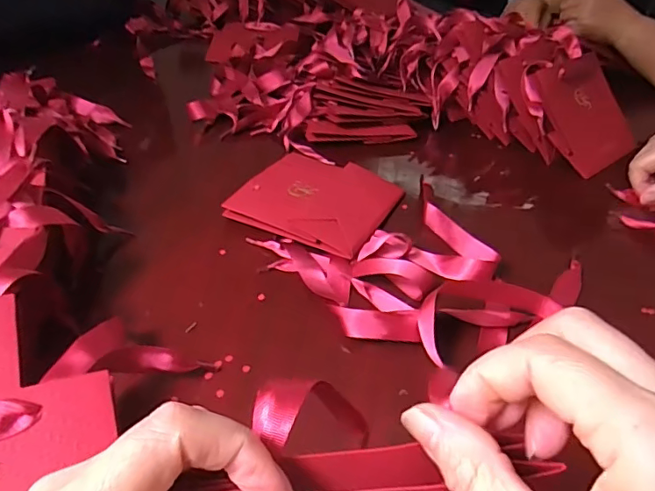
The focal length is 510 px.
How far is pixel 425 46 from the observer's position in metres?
0.701

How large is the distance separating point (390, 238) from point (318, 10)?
651 millimetres

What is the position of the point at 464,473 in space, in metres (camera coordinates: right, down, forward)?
(0.039, 0.065, 0.145)

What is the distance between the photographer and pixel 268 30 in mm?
922

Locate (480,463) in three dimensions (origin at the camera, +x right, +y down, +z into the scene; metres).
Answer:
(0.043, 0.062, 0.144)

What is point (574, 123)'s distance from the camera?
1.994ft

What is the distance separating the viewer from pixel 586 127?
60.7 cm

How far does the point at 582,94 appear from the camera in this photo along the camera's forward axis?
0.636 meters

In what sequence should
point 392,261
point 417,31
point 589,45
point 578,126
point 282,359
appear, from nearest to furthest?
point 282,359
point 392,261
point 578,126
point 417,31
point 589,45

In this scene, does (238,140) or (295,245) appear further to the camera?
(238,140)

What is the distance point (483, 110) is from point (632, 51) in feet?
1.067

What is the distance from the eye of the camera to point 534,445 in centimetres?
16.7

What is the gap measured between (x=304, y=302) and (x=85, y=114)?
1.330ft

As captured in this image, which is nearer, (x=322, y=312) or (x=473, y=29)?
(x=322, y=312)

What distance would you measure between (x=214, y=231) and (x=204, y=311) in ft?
0.332

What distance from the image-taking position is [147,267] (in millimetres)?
438

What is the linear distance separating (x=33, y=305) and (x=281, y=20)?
779 millimetres

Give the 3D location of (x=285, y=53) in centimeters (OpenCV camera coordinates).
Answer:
(-6.8, -31.2, 82.7)

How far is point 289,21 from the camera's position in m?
0.950

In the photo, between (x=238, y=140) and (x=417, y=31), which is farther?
(x=417, y=31)

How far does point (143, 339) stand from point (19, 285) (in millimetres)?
90

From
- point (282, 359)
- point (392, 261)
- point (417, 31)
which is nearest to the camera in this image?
point (282, 359)

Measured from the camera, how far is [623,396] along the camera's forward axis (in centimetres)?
12.9
